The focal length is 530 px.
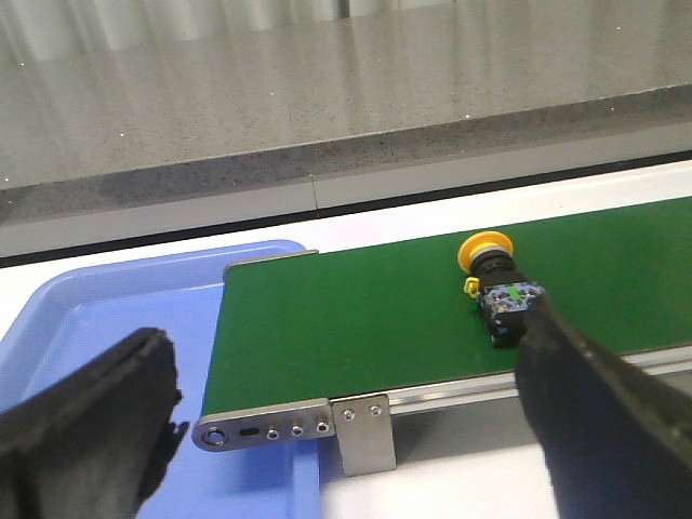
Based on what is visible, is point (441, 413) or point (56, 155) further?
point (56, 155)

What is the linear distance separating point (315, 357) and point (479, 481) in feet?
0.422

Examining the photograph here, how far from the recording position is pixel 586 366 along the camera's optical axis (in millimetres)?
85

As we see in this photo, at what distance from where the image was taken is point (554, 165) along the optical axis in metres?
0.624

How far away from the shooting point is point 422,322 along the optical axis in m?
0.355

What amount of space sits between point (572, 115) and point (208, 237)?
43.3 cm

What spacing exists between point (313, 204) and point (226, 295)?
0.766 feet

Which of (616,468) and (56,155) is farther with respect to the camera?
(56,155)

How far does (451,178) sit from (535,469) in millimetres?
353

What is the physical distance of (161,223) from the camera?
612mm

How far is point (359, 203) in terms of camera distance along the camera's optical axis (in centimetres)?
62.8

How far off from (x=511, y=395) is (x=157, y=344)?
0.268 m

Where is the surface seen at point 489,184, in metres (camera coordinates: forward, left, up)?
(0.630, -0.169, 0.061)

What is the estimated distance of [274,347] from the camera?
355 mm

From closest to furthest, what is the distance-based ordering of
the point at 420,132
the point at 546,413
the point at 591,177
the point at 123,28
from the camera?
the point at 546,413 → the point at 420,132 → the point at 591,177 → the point at 123,28

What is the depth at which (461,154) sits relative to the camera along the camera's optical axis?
0.600 meters

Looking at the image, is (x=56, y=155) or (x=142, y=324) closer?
(x=142, y=324)

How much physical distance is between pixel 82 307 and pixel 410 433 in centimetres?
34.7

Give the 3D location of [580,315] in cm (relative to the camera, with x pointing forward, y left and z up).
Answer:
(34.2, -15.0, -5.1)

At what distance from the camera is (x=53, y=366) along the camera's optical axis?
462 mm

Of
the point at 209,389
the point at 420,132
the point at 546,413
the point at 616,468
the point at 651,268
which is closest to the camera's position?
the point at 616,468

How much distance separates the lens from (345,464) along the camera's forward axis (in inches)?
13.37

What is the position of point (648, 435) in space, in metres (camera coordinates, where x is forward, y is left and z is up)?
(0.069, -0.039, -0.026)
